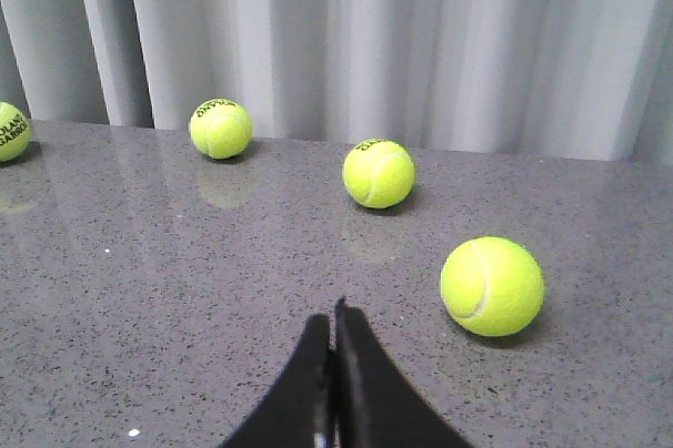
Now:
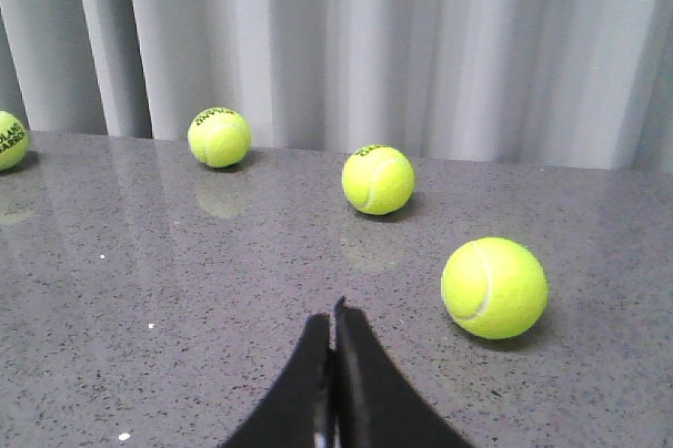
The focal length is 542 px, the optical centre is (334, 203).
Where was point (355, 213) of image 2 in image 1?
[356, 206]
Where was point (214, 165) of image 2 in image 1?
[216, 157]
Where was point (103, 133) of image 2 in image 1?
[105, 122]
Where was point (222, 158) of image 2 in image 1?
[224, 149]
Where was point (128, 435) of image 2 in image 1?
[137, 431]
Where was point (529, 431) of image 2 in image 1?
[524, 429]
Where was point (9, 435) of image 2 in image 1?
[23, 431]
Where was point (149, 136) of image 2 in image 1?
[150, 126]
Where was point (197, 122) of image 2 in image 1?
[198, 114]
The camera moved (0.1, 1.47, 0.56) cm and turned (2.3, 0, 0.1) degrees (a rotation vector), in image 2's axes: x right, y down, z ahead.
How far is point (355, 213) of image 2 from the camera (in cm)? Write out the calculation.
Match in image 1: (356, 206)
Lens distortion: small
With the camera's turn undone = (356, 206) rotated by (-2.3, 0, -0.1) degrees = (356, 228)
Parallax in y = 228 − 213 = 15 px
Pixels from centre = 228 − 203 = 25 px
Depth = (focal length × move down − pixels from centre × move ahead) ÷ parallax = (542 × 1.47 − 25 × 0.56) ÷ 15 = (796.74 − 14) ÷ 15 = 782.74 ÷ 15 = 52.2 cm
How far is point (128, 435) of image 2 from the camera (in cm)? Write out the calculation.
Match in image 1: (137, 431)
Lens distortion: small
With the camera's turn undone = (137, 431) rotated by (-2.3, 0, -0.1) degrees = (134, 457)
Parallax in y = 457 − 435 = 22 px
Pixels from centre = 457 − 203 = 254 px
Depth = (focal length × move down − pixels from centre × move ahead) ÷ parallax = (542 × 1.47 − 254 × 0.56) ÷ 22 = (796.74 − 142.24) ÷ 22 = 654.5 ÷ 22 = 29.8 cm
